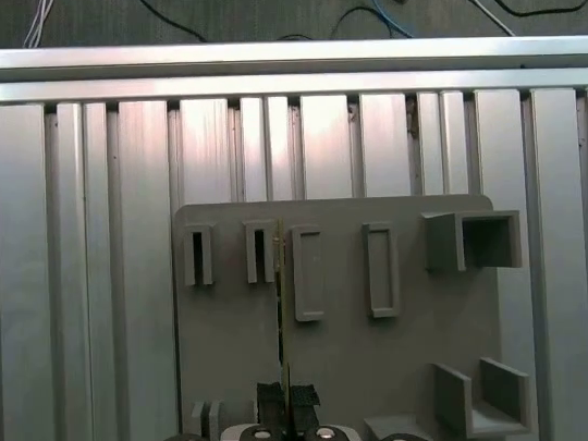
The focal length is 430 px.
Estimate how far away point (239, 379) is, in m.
0.270
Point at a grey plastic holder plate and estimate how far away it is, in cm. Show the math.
Pixel: (374, 318)
Edge pixels: (179, 328), (498, 315)
Span in the image = sqrt((498 - 179)^2 + (328 - 315)^2) = 319 px
True span: about 20.5 cm
Depth = focal length * true span / span in the image = 430 * 20.5 / 319 = 27.6 cm
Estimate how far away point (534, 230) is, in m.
0.290
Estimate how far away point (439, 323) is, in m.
0.276
